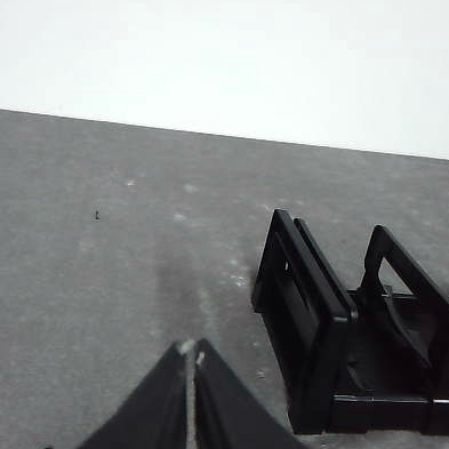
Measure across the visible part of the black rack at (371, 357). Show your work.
True size ≈ 10.5 cm
Edges: (399, 427), (401, 245)
Size in pixels = √((401 − 399)² + (427 − 245)²) = 182 px
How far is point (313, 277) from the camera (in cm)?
27.3
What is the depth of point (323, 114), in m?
0.717
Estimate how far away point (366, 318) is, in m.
0.372
